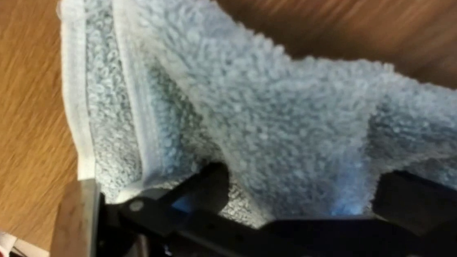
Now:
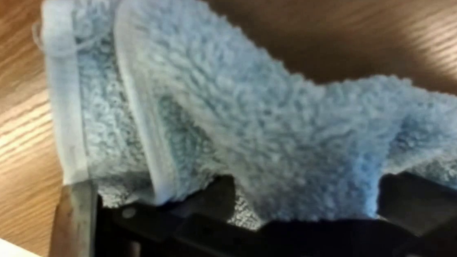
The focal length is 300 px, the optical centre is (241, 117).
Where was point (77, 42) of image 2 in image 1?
moved
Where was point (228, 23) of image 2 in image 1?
moved
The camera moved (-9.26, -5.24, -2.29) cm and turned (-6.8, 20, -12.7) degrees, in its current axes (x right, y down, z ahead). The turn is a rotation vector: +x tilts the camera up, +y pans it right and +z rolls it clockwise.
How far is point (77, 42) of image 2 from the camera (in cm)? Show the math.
Match in image 1: it moved, so can't triangulate
Depth by eye ≈ 9.2 cm
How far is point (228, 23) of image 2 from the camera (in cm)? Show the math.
Match in image 1: it moved, so can't triangulate
Depth by eye ≈ 9.3 cm
